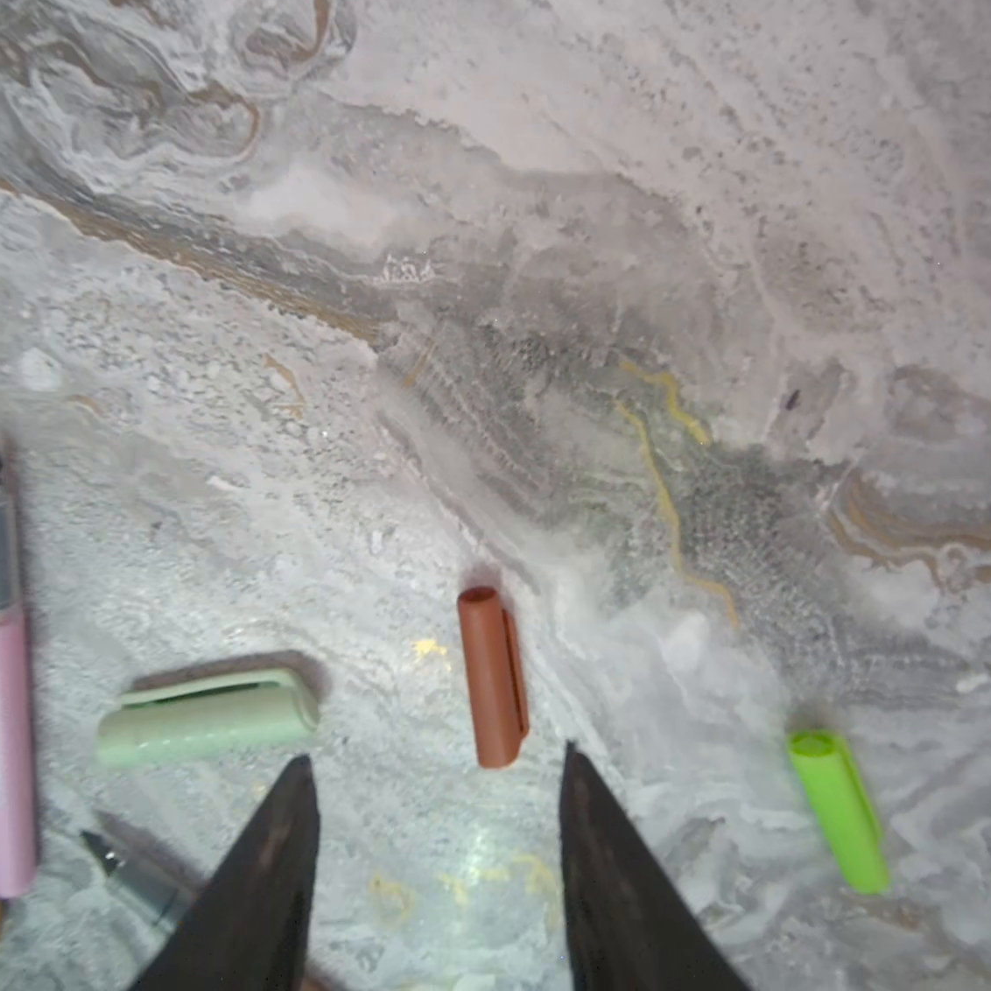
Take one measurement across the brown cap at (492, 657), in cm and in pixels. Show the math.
True size ≈ 4.3 cm
Opposite edges: (482, 585), (508, 767)
Apparent size = √((508 − 482)² + (767 − 585)²) = 184 px
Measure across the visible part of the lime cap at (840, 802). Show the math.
True size ≈ 4.4 cm
Opposite edges: (809, 729), (879, 893)
Apparent size = √((879 − 809)² + (893 − 729)²) = 178 px
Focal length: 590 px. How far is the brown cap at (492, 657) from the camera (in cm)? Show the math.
Distance from the camera = focal length × true size / apparent size = 590 × 4.3 / 184 = 13.8 cm
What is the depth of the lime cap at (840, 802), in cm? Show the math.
Distance from the camera = focal length × true size / apparent size = 590 × 4.4 / 178 = 14.6 cm
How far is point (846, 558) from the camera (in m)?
0.146
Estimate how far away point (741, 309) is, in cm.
13.7
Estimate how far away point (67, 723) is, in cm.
16.7
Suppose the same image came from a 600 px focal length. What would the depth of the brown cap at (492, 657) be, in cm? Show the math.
Distance from the camera = focal length × true size / apparent size = 600 × 4.3 / 184 = 14.0 cm
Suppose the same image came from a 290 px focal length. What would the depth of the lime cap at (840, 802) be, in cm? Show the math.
Distance from the camera = focal length × true size / apparent size = 290 × 4.4 / 178 = 7.2 cm
